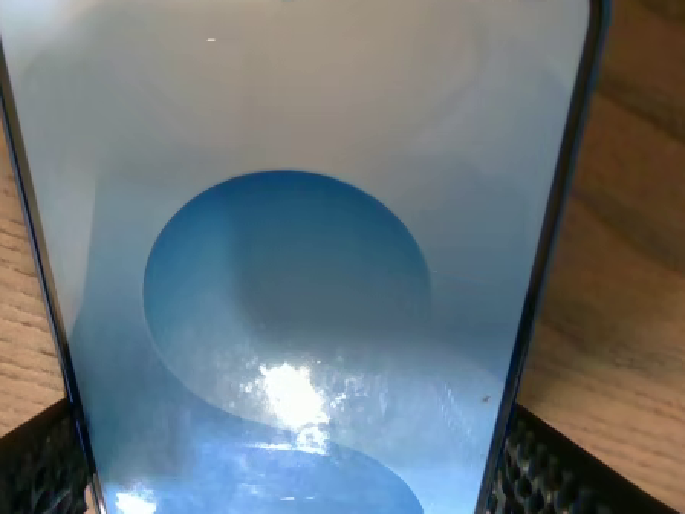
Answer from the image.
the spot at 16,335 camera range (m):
0.084
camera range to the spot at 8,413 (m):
0.091
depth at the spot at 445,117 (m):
0.065
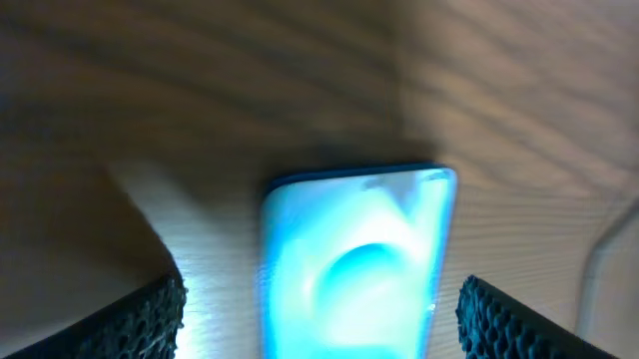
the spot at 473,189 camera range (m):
0.147
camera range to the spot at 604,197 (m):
0.216
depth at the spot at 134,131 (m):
0.079
